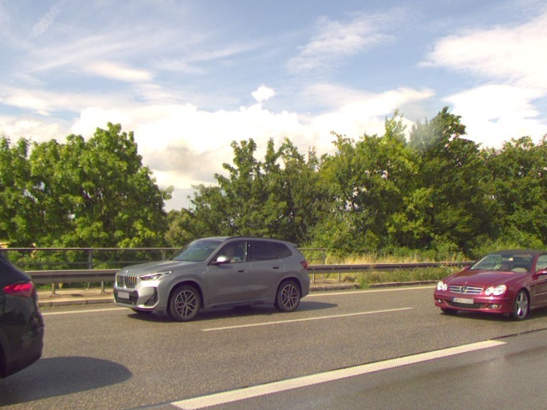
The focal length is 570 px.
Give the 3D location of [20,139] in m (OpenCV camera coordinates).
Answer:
(-9.49, -2.37, 20.96)

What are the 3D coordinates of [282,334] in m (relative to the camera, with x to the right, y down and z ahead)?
(0.14, 2.01, 9.06)

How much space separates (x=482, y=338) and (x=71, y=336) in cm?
644

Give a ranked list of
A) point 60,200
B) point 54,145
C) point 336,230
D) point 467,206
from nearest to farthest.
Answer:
point 60,200 → point 54,145 → point 336,230 → point 467,206

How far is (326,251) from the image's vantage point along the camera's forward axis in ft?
83.8

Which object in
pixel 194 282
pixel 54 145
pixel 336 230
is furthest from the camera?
pixel 336 230

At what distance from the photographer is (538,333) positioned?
959 cm

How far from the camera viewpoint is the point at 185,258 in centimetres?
1129

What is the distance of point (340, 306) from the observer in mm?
13195

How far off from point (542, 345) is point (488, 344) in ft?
2.56

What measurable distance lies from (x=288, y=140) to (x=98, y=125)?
45.0ft

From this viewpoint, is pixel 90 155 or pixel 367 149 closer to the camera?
pixel 90 155

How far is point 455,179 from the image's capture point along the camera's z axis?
105ft

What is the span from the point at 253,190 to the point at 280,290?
1551 cm

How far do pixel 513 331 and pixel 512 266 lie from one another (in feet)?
13.8

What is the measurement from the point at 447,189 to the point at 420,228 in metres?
3.37

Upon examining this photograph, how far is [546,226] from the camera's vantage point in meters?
40.7

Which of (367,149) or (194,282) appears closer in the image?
(194,282)

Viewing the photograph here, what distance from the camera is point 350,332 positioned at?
372 inches

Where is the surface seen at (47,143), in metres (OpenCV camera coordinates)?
(-8.88, -2.32, 21.99)

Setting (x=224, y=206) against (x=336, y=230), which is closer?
(x=336, y=230)

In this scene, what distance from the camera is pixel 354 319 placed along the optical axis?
1097 centimetres

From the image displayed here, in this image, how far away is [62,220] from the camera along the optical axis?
25078 mm
